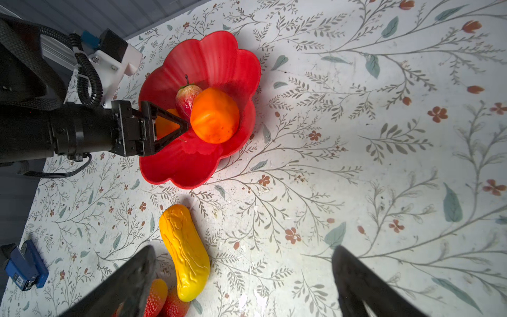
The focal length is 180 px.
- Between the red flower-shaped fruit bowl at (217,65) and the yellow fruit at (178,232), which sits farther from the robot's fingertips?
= red flower-shaped fruit bowl
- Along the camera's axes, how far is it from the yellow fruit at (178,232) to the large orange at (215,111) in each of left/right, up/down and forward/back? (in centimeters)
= 5.3 to the right / 15.5 up / 1.0 back
